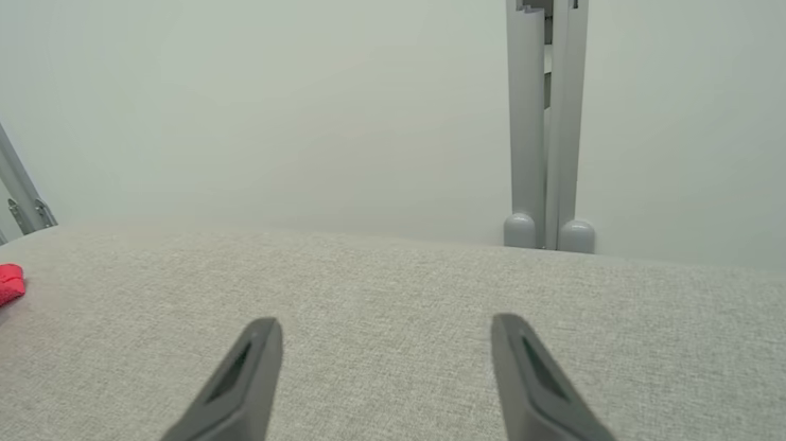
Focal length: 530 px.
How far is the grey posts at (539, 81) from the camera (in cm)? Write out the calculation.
True span ≈ 7.7 cm
Edge pixels: (509, 81), (585, 81)
Span in pixels = 585 - 509 = 76 px
Depth = focal length × true span / span in pixels = 530 × 7.7 / 76 = 53.7 cm
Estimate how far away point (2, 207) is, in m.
1.047
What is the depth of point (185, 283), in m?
0.373
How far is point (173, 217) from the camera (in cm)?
93.7
